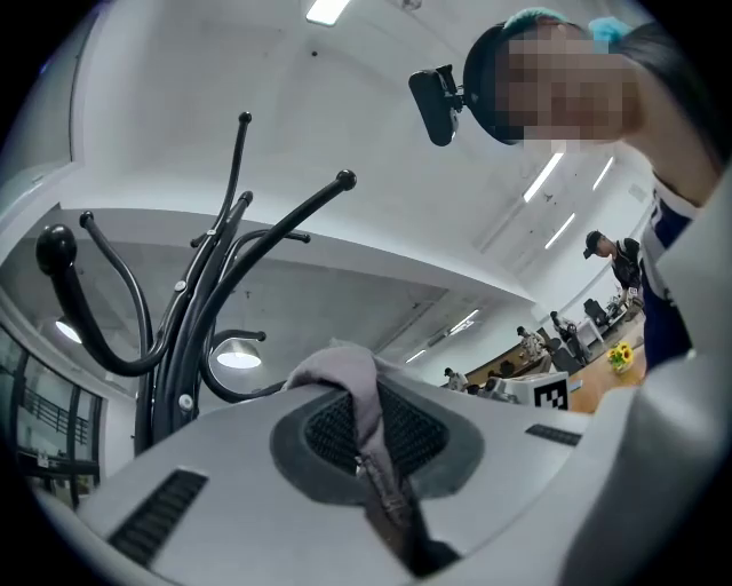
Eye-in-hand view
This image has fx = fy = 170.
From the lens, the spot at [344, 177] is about 15.5 cm away.
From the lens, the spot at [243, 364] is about 176.8 cm away.
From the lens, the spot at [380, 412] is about 9.4 cm away.
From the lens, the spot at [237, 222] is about 24.2 cm away.
